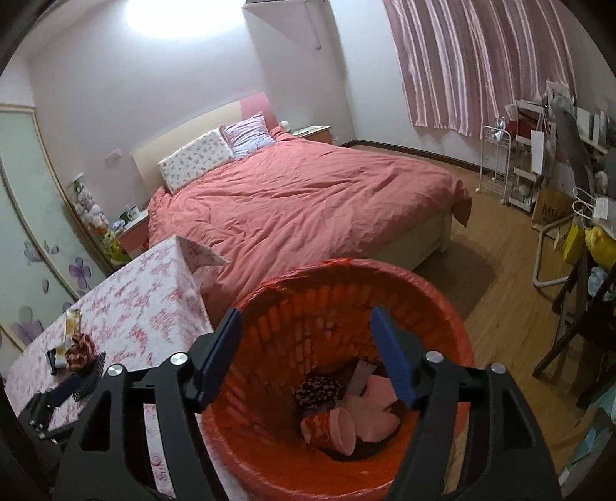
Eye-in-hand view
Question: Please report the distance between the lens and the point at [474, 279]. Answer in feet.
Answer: 3

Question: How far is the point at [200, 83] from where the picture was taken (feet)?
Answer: 5

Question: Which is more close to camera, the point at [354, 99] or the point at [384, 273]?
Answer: point at [384, 273]

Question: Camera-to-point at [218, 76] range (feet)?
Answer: 6

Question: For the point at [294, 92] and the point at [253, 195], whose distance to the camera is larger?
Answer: point at [294, 92]

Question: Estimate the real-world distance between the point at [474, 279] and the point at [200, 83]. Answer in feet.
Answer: 9

